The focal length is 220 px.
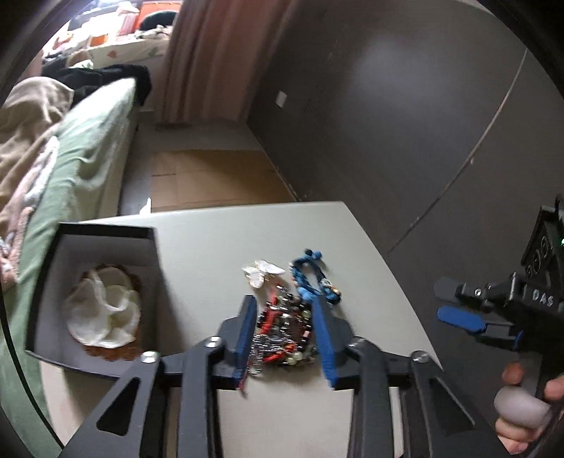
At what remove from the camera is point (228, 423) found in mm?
123

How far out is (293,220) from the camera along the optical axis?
11.46 inches

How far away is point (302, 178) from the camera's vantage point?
996mm

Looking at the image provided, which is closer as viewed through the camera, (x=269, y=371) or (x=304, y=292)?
(x=269, y=371)

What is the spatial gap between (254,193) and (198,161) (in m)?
0.367

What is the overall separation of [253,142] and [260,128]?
11.1 cm

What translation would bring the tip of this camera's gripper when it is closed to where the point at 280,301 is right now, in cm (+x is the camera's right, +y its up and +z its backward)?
(-0.3, -1.8, -6.7)

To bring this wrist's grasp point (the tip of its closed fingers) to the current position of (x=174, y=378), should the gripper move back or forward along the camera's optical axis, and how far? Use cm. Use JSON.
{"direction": "back", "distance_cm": 7.0}

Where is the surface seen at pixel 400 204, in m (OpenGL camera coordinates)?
(0.358, 0.123, -0.592)

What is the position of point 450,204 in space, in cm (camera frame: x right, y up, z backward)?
(44.6, 10.9, -44.9)

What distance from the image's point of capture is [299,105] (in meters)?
0.924

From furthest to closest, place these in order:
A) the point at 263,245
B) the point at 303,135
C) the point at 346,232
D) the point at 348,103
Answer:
1. the point at 303,135
2. the point at 348,103
3. the point at 346,232
4. the point at 263,245

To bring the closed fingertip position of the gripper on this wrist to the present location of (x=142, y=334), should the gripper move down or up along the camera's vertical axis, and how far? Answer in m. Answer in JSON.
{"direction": "down", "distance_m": 0.018}

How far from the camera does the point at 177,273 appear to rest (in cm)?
19.1

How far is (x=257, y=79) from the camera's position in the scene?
1.156 metres

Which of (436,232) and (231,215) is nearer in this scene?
(231,215)

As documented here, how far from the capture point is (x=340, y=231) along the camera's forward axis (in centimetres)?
30.7

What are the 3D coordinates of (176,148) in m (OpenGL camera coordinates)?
(-0.610, 0.544, -1.034)

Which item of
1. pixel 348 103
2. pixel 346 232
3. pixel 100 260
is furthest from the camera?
pixel 348 103

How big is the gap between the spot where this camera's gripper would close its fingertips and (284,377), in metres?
0.088

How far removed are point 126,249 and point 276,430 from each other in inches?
7.78

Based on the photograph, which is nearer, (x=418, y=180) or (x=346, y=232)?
(x=346, y=232)

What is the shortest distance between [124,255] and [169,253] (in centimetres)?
5.2

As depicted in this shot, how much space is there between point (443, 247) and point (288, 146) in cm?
88.2

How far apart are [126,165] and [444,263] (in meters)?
1.379

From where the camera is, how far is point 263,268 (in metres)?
0.222

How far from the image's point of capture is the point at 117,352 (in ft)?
0.364
